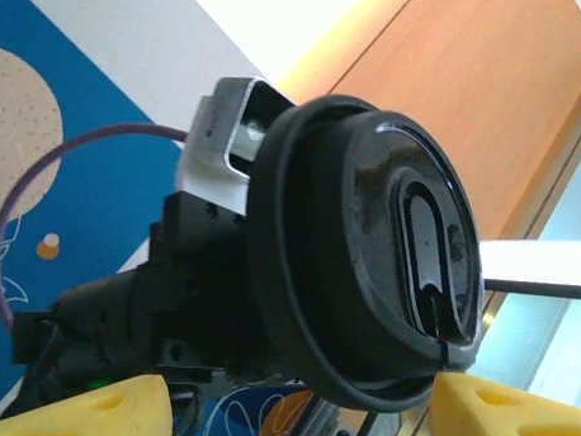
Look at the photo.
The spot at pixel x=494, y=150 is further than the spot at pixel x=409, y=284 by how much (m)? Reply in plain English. Compared with the spot at pixel x=409, y=284, the spot at pixel x=494, y=150 is farther from the lens by 1.08 metres.
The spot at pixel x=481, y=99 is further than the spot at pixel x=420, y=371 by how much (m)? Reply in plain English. Compared with the spot at pixel x=420, y=371, the spot at pixel x=481, y=99 is farther from the lens by 1.08 metres.
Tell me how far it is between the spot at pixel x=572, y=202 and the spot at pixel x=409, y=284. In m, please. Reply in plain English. Going straight from the spot at pixel x=572, y=202 to the spot at pixel x=409, y=284 covers 1.29 metres.
